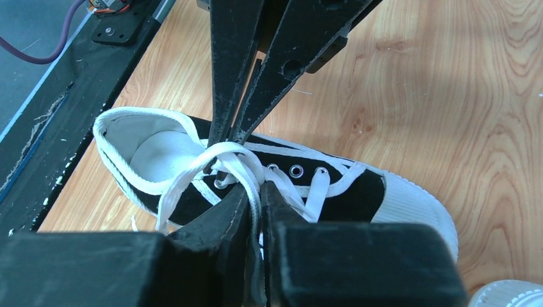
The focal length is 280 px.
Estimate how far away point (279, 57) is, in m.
0.10
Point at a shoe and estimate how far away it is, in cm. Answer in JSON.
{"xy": [157, 155], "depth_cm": 21.4}
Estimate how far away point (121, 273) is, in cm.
3.1
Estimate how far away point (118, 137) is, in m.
0.19
